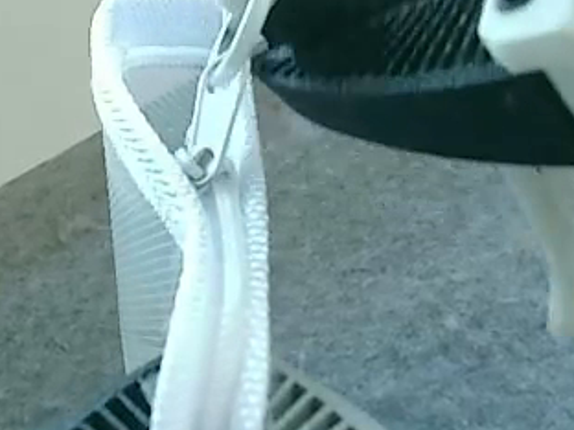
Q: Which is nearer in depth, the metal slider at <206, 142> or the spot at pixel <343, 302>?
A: In the depth comparison of the metal slider at <206, 142> and the spot at pixel <343, 302>, the closer one is the metal slider at <206, 142>.
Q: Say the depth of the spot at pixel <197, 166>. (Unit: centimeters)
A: The distance between the lens and the spot at pixel <197, 166> is 13.7 cm.
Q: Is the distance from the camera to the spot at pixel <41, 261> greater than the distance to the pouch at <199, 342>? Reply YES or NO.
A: YES
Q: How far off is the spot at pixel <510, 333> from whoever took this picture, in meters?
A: The camera is separated from the spot at pixel <510, 333> by 0.373 m.
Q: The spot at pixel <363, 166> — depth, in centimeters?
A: The spot at pixel <363, 166> lies at roughly 49.5 cm from the camera.
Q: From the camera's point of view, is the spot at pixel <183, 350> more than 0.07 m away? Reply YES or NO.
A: YES
